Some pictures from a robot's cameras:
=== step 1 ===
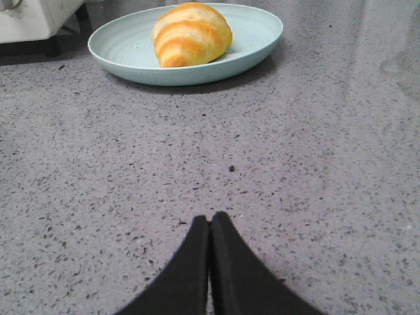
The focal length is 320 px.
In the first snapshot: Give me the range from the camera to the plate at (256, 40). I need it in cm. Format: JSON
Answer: {"result_cm": 36.5}
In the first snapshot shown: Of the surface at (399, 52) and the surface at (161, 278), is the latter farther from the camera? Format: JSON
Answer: {"result": false}
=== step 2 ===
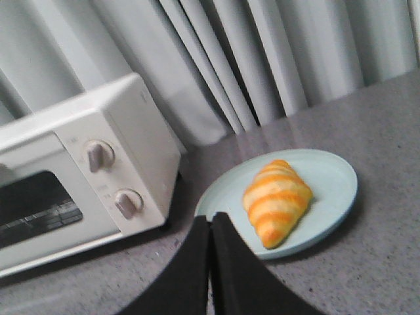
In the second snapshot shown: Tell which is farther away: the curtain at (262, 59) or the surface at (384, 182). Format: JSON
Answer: {"result": "curtain at (262, 59)"}
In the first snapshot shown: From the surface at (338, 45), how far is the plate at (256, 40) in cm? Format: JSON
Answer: {"result_cm": 9.0}
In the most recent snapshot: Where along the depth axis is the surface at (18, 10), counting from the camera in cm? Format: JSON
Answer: {"result_cm": 61.9}
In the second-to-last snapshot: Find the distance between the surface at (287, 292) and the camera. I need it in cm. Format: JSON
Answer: {"result_cm": 6.8}
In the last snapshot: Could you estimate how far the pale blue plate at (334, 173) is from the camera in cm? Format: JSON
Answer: {"result_cm": 40.9}
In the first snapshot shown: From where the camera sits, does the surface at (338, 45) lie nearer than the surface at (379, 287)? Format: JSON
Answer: {"result": false}
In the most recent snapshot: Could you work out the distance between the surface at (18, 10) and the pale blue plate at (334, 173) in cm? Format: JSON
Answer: {"result_cm": 64.1}
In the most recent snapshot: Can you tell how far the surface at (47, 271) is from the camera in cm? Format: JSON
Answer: {"result_cm": 49.2}
